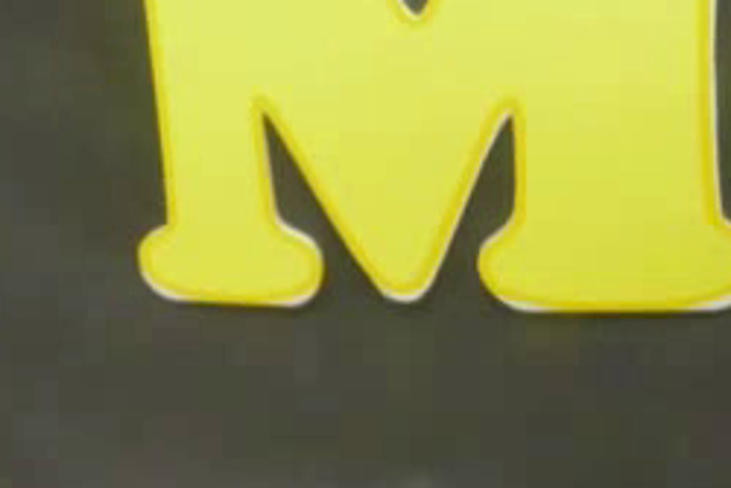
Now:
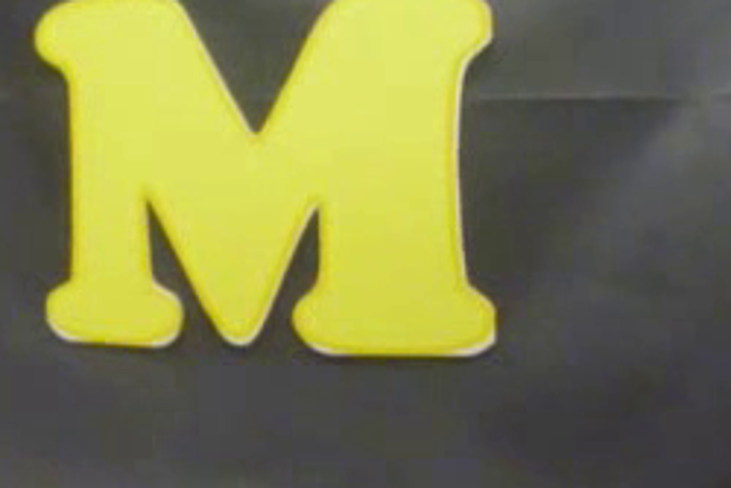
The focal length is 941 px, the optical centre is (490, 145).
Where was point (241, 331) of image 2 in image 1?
[405, 283]
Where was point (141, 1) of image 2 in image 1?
out of view
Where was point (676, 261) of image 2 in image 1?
out of view
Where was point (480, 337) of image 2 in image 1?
out of view
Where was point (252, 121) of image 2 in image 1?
out of view
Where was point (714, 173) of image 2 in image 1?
out of view
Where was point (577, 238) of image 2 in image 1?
out of view
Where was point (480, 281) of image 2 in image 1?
out of view
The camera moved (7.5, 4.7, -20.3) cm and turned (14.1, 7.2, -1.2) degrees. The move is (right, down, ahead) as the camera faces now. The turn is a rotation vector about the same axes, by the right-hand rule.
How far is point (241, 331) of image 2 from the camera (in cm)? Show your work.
Same point in image 1: (405, 283)
Lens distortion: too large to triangulate
Depth ≈ 64.7 cm
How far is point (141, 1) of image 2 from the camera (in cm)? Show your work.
Same point in image 1: out of view, so can't triangulate
Depth ≈ 66.9 cm
